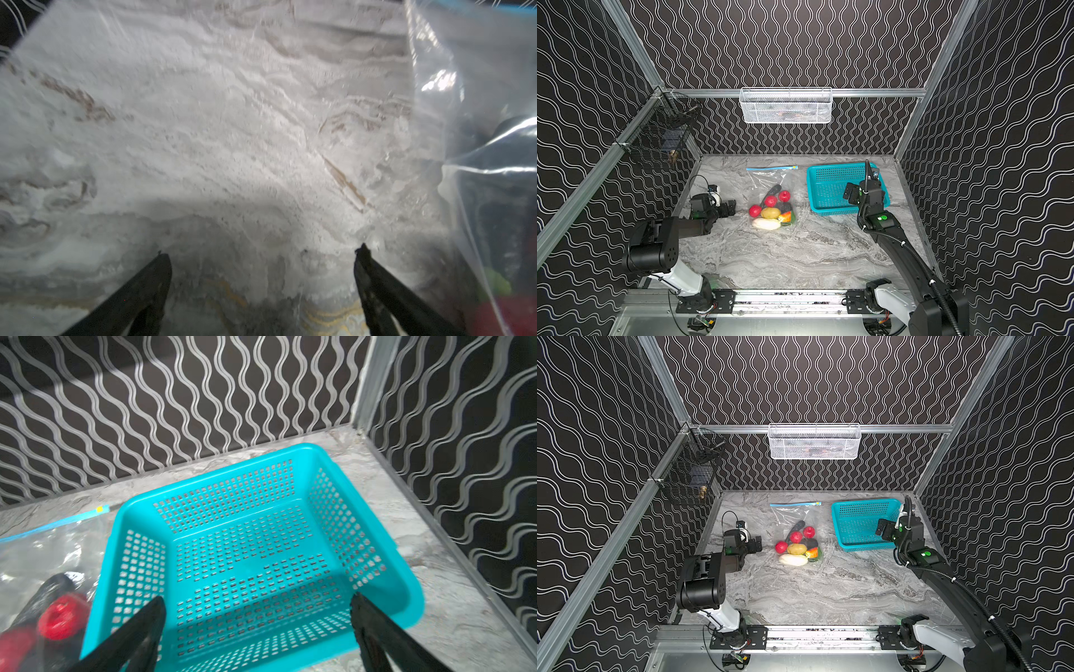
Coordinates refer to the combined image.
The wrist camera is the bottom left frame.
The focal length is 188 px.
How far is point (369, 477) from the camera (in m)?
0.394
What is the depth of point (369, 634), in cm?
8.3
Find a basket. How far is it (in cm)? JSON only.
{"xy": [218, 477], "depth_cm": 31.5}
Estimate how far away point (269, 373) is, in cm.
41.6
